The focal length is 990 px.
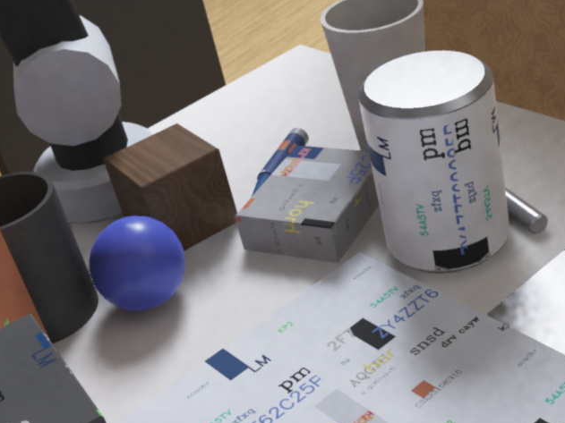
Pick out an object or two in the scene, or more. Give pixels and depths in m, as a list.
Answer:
- can (436, 159): 0.524 m
- cube (174, 183): 0.625 m
- ball (137, 263): 0.569 m
- box (311, 205): 0.611 m

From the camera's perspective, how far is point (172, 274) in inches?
22.86

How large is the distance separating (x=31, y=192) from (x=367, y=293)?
213 millimetres

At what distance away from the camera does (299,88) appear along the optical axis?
81.4cm

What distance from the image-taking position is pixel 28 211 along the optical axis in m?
0.62

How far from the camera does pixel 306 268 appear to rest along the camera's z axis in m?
0.60

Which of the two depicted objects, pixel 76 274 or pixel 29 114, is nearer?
pixel 76 274

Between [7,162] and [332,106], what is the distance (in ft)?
3.73

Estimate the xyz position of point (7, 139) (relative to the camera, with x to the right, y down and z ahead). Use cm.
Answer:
(-48.7, -12.7, 177.0)

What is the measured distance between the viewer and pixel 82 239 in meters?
0.69

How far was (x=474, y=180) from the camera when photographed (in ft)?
1.76

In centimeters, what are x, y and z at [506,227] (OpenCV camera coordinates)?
(13.1, 0.9, 57.4)

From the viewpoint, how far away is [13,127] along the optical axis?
1.77 meters

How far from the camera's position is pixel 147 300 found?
0.58 m

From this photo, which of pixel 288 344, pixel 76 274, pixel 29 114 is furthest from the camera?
pixel 29 114

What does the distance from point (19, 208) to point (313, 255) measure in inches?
7.24

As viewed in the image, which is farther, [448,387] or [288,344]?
[288,344]

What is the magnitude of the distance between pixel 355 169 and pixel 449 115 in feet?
0.43
